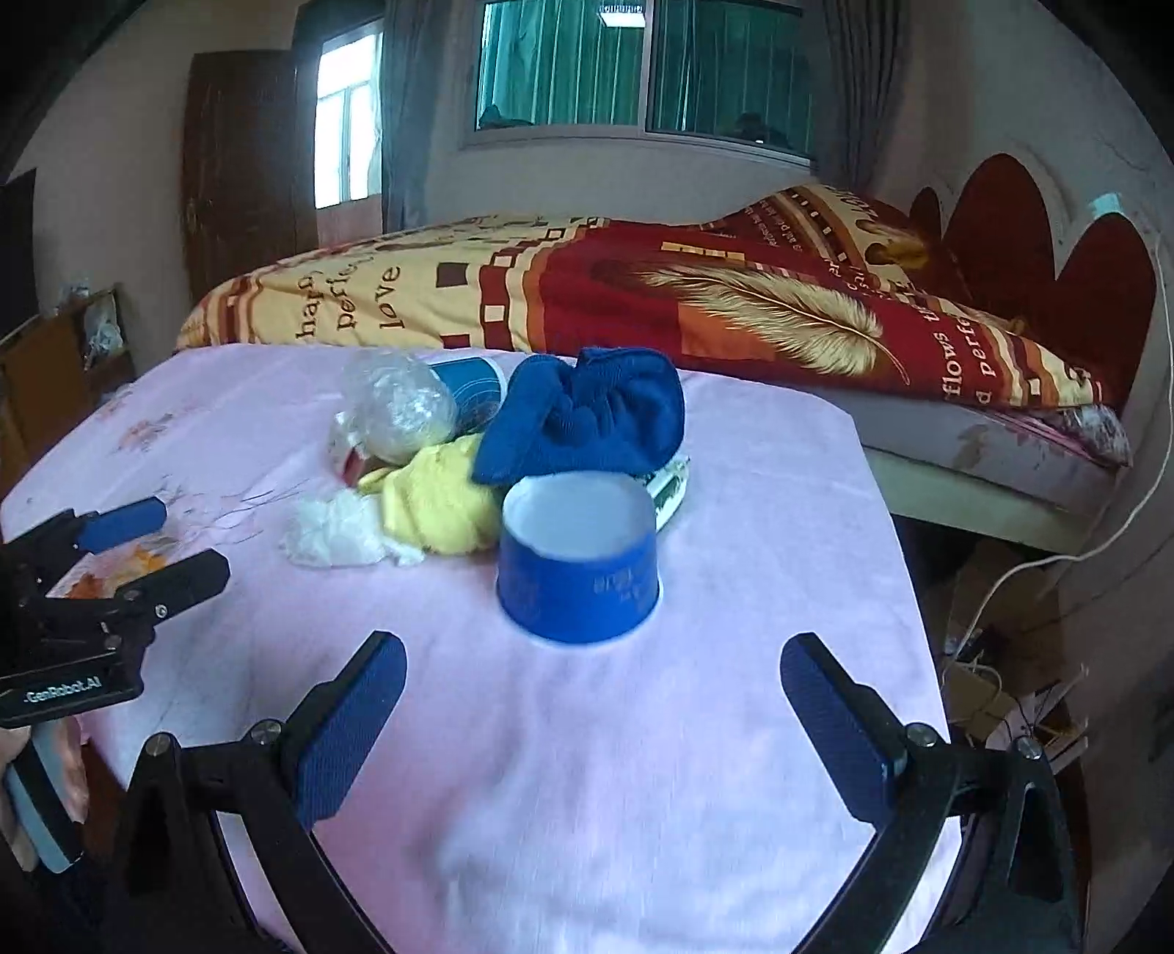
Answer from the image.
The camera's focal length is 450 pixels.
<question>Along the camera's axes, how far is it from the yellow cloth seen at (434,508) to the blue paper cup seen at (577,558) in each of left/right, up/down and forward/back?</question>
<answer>right: 7.2 cm / down: 1.9 cm / back: 4.0 cm</answer>
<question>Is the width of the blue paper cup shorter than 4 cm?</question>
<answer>no</answer>
